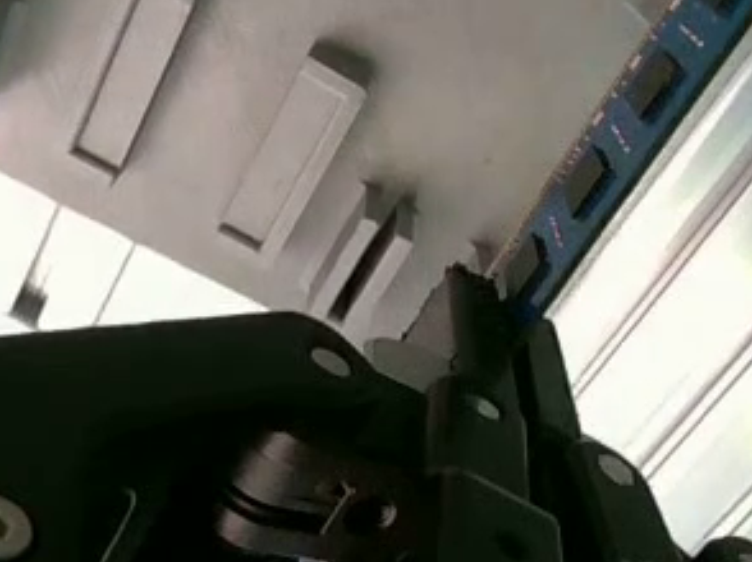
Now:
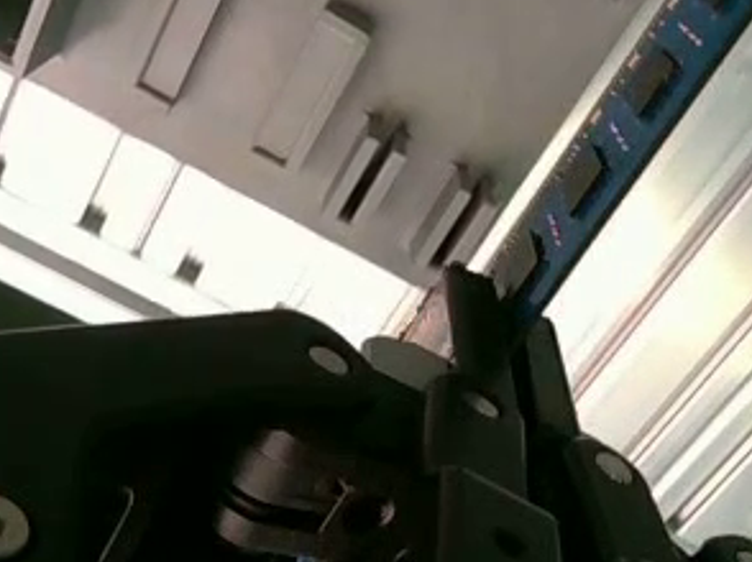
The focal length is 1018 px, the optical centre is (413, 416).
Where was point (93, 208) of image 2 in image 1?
[30, 290]
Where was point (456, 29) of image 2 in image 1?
[476, 79]
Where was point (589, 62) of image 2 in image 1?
hidden
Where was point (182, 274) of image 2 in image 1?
hidden
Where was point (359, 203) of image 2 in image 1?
[354, 295]
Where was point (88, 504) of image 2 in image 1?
on the gripper
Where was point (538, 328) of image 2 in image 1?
on the gripper
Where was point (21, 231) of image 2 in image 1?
out of view
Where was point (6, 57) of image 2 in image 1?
out of view
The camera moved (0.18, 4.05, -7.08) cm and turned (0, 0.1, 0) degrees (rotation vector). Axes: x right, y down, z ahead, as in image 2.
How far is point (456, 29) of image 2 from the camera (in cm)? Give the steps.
Same point in image 1: (476, 79)
Lens distortion: small
Without the rotation = (476, 79) rotated by (0, -0.1, 0) degrees = (474, 79)
Shift in y = 79 - 29 = 50 px
Pixels from centre = 79 - 416 = -337 px
Depth = (focal length * move down - pixels from centre * move ahead) / shift = (1018 * 4.05 - (-337) * (-7.08)) / 50 = (4122.9 - 2385.96) / 50 = 1736.94 / 50 = 34.7 cm
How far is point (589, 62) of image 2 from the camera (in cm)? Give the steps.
Same point in image 1: hidden, so can't triangulate
Estimated depth: about 34.1 cm
